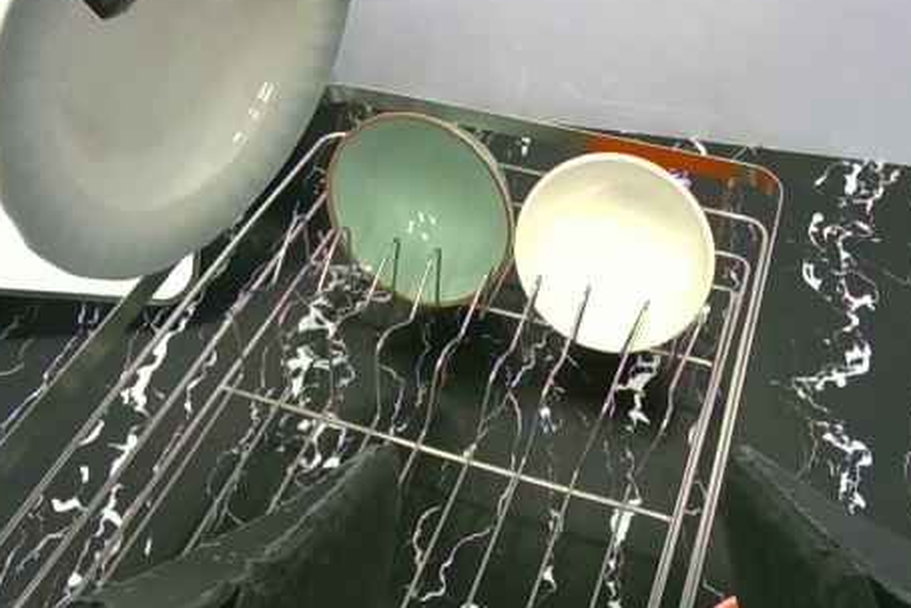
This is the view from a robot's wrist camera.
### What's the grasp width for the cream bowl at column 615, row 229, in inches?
4.3 in

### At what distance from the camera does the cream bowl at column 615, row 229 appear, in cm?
46.0 cm

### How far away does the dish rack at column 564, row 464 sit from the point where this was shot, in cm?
46.7 cm

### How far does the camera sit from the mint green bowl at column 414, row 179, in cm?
48.1 cm

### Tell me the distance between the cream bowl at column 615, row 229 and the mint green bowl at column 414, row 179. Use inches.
5.0 in

